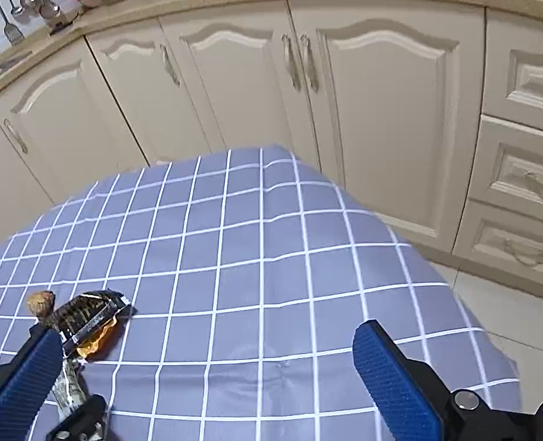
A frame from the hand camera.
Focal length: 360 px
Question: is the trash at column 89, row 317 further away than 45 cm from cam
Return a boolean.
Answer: False

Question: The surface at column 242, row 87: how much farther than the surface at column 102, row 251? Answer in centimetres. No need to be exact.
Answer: 61 cm.

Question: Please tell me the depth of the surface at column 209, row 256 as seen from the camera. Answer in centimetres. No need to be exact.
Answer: 28 cm.

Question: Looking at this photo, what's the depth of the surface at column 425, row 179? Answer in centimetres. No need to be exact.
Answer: 83 cm.

